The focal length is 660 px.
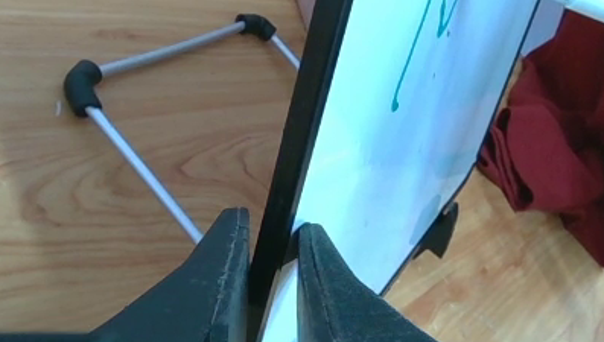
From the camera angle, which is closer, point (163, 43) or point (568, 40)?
point (163, 43)

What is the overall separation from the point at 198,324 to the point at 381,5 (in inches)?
2.91

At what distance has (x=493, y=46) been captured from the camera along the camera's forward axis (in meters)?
0.265

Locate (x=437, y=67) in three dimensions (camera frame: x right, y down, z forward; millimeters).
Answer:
(39, -30, 192)

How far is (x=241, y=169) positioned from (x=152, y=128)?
0.049 meters

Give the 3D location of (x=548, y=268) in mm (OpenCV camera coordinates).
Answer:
(193, 76, 527)

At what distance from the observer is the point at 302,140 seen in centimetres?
12.2

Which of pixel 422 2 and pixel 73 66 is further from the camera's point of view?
pixel 73 66

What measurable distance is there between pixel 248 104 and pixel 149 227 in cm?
10.7

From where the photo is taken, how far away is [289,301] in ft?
0.498

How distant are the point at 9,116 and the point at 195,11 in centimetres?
13.8

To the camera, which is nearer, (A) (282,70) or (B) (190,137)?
(B) (190,137)

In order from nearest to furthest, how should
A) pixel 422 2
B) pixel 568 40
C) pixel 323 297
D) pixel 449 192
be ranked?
1. pixel 323 297
2. pixel 422 2
3. pixel 449 192
4. pixel 568 40

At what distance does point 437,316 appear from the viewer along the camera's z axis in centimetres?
37.1

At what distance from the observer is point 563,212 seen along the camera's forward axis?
0.590 metres

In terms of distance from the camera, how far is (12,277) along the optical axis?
19.9 cm

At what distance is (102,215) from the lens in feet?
0.768

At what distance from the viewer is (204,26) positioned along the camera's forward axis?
336mm

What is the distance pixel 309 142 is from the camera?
0.122m

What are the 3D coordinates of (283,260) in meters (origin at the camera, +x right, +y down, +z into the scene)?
(-0.004, 0.018, 0.135)

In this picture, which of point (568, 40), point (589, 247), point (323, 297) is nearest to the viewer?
point (323, 297)

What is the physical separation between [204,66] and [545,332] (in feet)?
1.010

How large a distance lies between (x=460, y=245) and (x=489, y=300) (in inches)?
1.51
